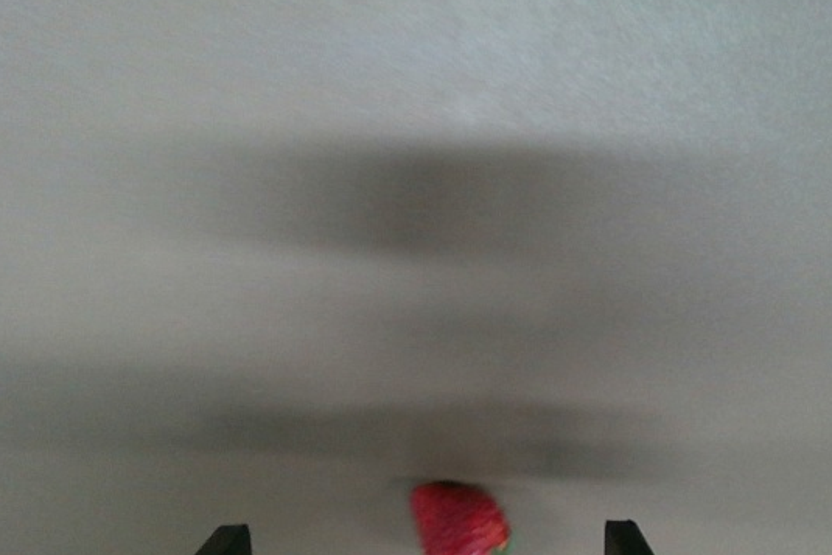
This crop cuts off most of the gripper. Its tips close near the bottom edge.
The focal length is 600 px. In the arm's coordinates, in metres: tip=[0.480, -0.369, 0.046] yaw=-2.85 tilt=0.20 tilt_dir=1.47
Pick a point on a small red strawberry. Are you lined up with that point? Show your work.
Small red strawberry: at (464, 534)
Going straight down, the gripper lands at: (451, 446)
Offset right in the image ≈ 0.006 m
Offset up in the image ≈ -0.027 m
Image right, in the arm's axes = (cos(yaw), sin(yaw)) = (cos(-2.85), sin(-2.85)) = (-0.958, -0.287)
Image up, in the arm's axes = (-sin(yaw), cos(yaw)) = (0.287, -0.958)
Move = offset right × image right + offset up × image up = 0.006 × (-0.958, -0.287) + (-0.027) × (0.287, -0.958) = (-0.013, 0.024) m
Target = tip + move = (0.480, -0.369) + (-0.013, 0.024) = (0.467, -0.345) m
Distance to move = √((-0.013)² + 0.024²) = 0.027 m
Lined up (within 0.02 m)? 0.027 ≥ 0.02, so no
